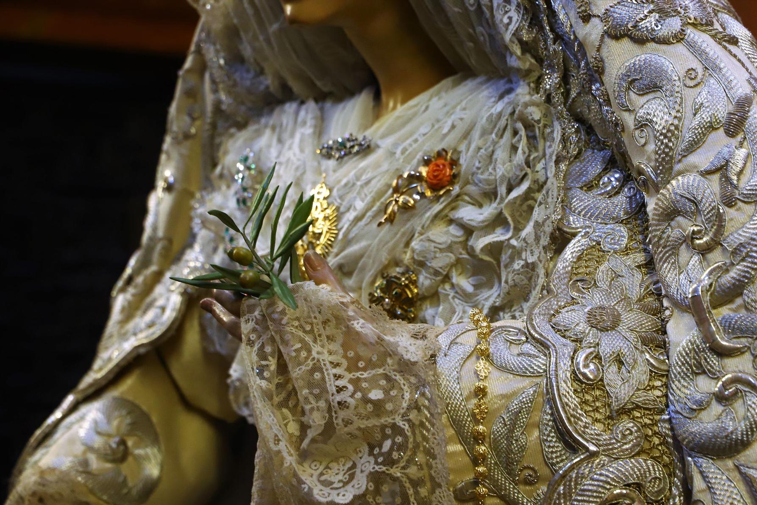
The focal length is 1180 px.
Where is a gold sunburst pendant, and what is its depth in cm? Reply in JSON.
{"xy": [319, 225], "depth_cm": 90.4}
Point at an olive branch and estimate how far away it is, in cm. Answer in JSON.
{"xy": [255, 261], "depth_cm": 71.6}
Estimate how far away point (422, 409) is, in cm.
68.7
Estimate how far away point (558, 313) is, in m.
0.73
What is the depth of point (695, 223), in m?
0.69
